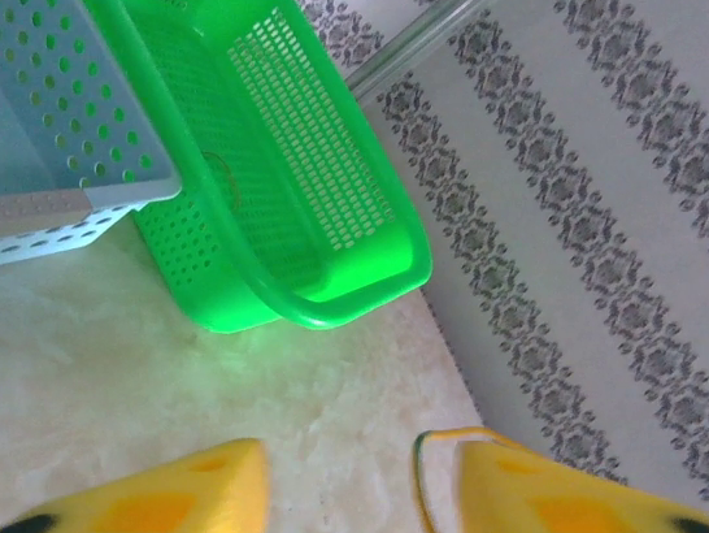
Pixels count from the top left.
1. If I'm looking through this camera, how far away is the surface at column 78, row 341 (inches)?
10.7
2. For this image, is the surface at column 291, row 202 less than 40 inches away from the camera? (yes/no)
yes
3. Please report the distance between the lens and the surface at column 634, row 521. Use inches.
2.5
4. Tell me the distance from the viewpoint to the surface at column 687, row 72. Use inches.
22.8
5. For this photo, is the surface at column 94, row 98 or the surface at column 342, row 207 closer to the camera?
surface at column 94, row 98
